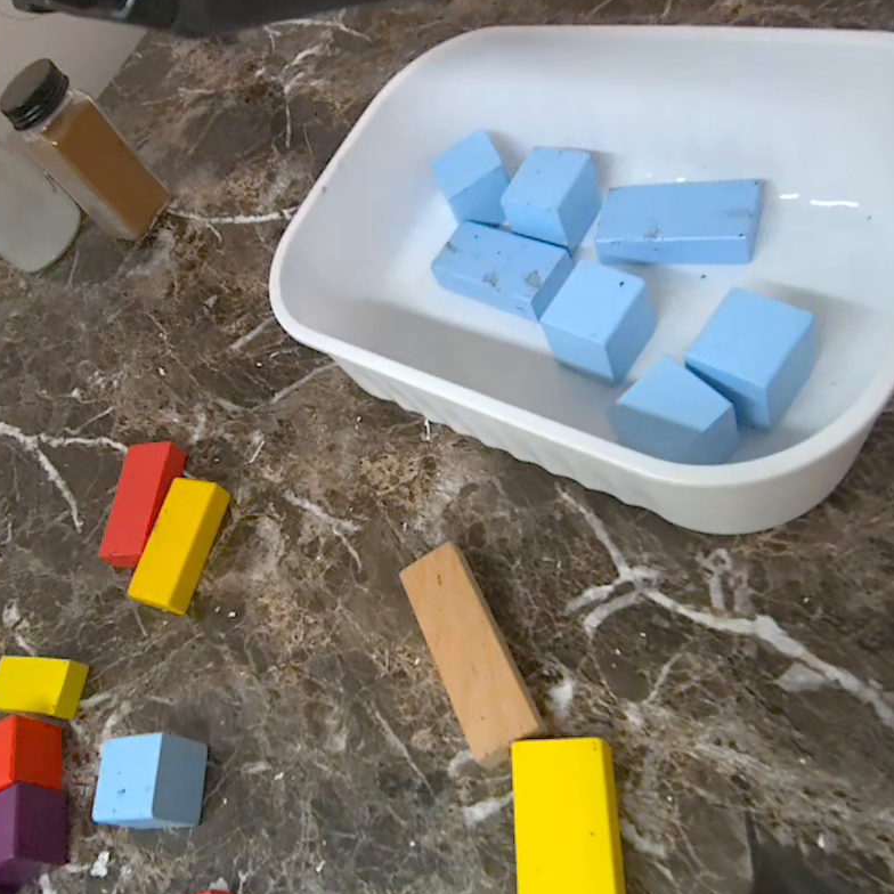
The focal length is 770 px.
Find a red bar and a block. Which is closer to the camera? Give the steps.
Red bar: at (155, 462), depth ≈ 39.7 cm
Block: at (474, 661), depth ≈ 27.3 cm
Compare the depths: 27.3 < 39.7
Closer to the camera: block
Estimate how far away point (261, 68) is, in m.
0.558
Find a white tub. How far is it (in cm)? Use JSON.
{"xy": [869, 124], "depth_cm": 26.8}
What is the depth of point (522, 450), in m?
0.296
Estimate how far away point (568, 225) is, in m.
0.336
